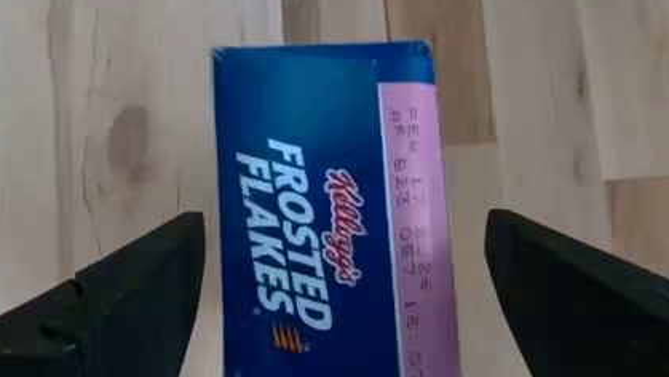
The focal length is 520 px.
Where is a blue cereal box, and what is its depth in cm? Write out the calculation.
Position in the image: (336, 256)
Endpoints: (222, 241), (445, 234)
Apparent span = √((445 − 222)² + (241 − 234)²) = 223 px
Physical span ≈ 3.9 cm
Distance = focal length × physical span / apparent span = 520 × 3.9 / 223 = 9.1 cm
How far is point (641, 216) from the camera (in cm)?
21.8
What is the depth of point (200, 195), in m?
0.212
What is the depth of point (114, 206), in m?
0.209
